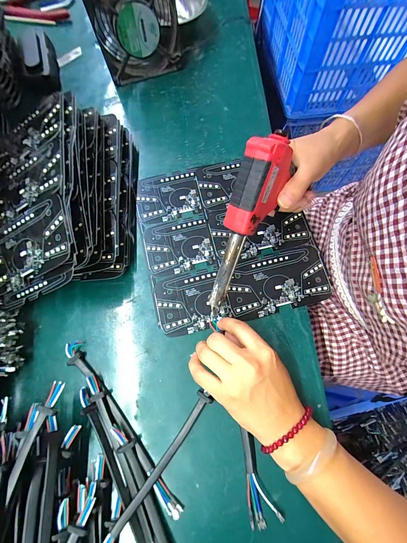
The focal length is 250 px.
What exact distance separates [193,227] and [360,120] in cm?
24.7

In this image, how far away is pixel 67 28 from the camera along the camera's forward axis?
1.657 ft

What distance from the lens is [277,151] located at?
0.722 ft

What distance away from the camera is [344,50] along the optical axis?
26.43 inches

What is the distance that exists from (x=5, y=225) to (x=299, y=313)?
1.173ft

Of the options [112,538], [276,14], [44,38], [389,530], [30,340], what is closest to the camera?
[389,530]

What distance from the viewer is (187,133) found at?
16.22 inches

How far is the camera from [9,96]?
1.408 feet

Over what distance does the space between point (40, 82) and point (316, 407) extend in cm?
62.3

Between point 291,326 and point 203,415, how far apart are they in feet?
0.482

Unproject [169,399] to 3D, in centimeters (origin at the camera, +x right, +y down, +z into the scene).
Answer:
(-3.7, 14.9, 27.6)

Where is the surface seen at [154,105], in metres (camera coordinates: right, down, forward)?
(-0.077, -0.266, 0.443)

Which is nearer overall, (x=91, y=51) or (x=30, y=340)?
(x=30, y=340)

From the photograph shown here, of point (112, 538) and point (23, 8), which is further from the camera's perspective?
point (23, 8)

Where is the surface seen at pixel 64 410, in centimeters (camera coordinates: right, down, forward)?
(-15.7, 16.1, 28.1)

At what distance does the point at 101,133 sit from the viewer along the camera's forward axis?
37.5cm

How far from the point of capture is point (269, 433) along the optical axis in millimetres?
217

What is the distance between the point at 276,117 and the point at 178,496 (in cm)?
108.8

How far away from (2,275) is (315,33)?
2.691 ft

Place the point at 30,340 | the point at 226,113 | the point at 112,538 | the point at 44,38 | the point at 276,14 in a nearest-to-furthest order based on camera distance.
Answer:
1. the point at 112,538
2. the point at 30,340
3. the point at 226,113
4. the point at 44,38
5. the point at 276,14

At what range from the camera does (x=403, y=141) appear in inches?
8.91

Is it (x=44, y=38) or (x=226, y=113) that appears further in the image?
(x=44, y=38)

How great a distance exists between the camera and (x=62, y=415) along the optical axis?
0.278 meters
